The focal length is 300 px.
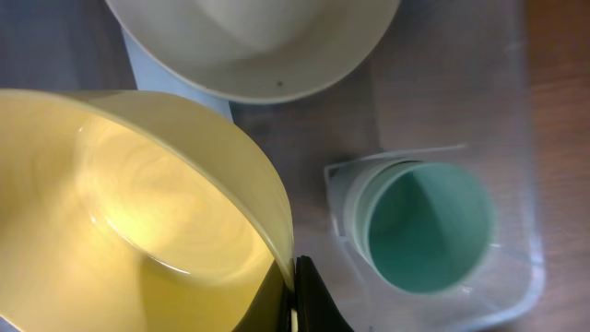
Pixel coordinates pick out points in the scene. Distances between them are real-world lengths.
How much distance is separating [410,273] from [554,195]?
26.6 centimetres

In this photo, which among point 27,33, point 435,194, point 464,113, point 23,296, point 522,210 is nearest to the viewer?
point 23,296

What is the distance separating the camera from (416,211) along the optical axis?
23.9cm

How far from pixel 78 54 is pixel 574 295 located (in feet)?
1.876

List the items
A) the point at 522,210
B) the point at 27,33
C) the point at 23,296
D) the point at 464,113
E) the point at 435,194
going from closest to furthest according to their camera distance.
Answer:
the point at 23,296 < the point at 435,194 < the point at 27,33 < the point at 464,113 < the point at 522,210

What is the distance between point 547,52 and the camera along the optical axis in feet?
1.030

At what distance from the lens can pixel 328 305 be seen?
64 millimetres

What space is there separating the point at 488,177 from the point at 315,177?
0.188 metres

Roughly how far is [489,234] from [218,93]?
18.7 cm

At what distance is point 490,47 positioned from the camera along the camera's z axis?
30.3 centimetres

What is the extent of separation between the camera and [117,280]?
0.139 meters

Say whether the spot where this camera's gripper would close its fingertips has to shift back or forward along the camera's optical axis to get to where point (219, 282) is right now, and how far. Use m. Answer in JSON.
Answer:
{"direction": "forward", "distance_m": 0.051}

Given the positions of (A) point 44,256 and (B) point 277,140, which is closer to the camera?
(A) point 44,256

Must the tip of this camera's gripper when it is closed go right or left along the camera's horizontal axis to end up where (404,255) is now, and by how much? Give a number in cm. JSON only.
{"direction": "right", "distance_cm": 7.7}

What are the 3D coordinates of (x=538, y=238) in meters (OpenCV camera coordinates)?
(0.274, 0.081, 0.334)

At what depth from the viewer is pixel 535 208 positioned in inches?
12.97

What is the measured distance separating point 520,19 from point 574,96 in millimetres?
106

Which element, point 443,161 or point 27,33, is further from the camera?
point 443,161

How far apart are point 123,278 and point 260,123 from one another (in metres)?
0.170

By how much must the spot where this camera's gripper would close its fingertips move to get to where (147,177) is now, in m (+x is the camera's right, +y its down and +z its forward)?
(-0.065, -0.029, 0.039)

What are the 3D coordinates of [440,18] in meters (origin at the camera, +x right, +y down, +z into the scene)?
(0.142, -0.146, 0.292)

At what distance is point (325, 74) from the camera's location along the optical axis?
21.7 cm

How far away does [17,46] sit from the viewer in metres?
0.238

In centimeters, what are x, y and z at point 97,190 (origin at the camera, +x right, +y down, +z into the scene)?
(-9.2, 1.1, 13.8)

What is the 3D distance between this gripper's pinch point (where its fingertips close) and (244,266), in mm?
54

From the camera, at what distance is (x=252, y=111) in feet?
0.890
